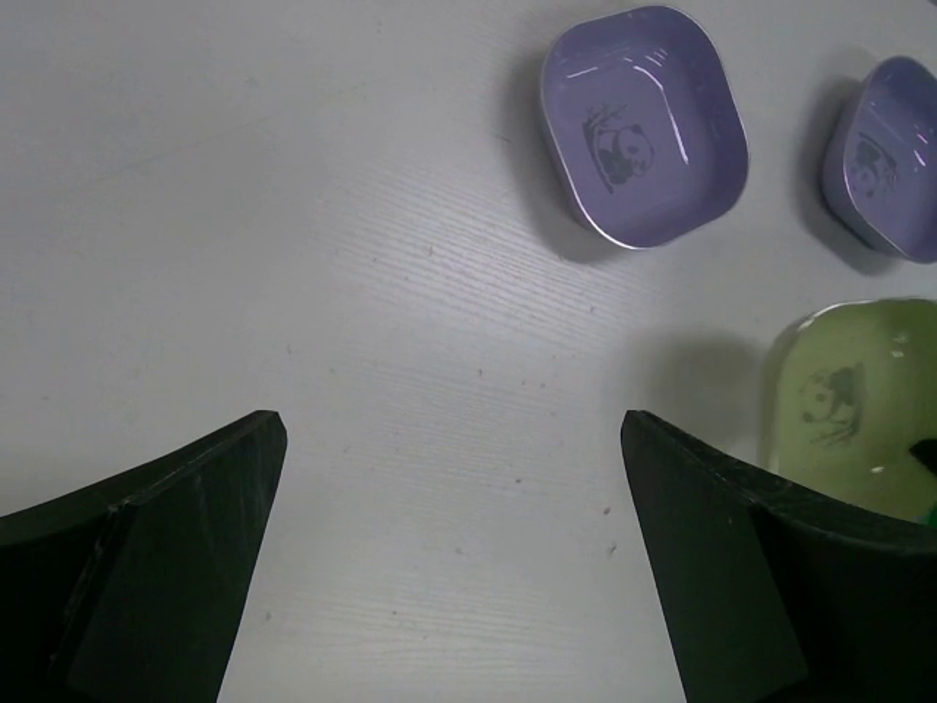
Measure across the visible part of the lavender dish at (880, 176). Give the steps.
True size ≈ 13.9 cm
Edges: (879, 66), (879, 249)
Size in pixels = 249 - 66 = 183 px
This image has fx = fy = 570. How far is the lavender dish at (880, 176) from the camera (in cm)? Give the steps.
Distance = focal length · true size / size in pixels = 570 · 13.9 / 183 = 43.3 cm
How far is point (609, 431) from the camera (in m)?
0.386
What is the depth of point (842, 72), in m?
0.462
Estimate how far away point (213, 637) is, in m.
0.110
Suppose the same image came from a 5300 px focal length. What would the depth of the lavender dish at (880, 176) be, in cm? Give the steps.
Distance = focal length · true size / size in pixels = 5300 · 13.9 / 183 = 402.6 cm
